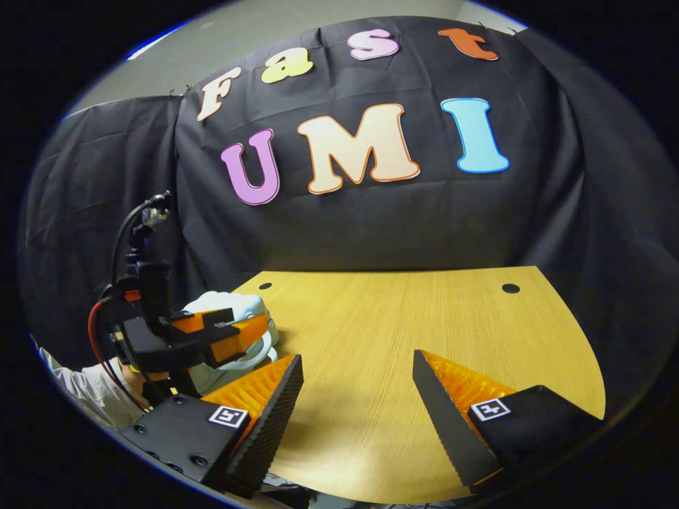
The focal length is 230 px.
Q: I'd like the distance from the camera to the surface at [242, 194]. [inches]
A: 31.1
Q: how about the surface at [379, 292], is it farther than 60 inches from the camera
Answer yes or no.
A: No
Q: distance camera the surface at [422, 226]
[inches]
A: 26.0
Q: The surface at [422, 226] and the surface at [465, 270]: distance, in inches?
A: 8.6
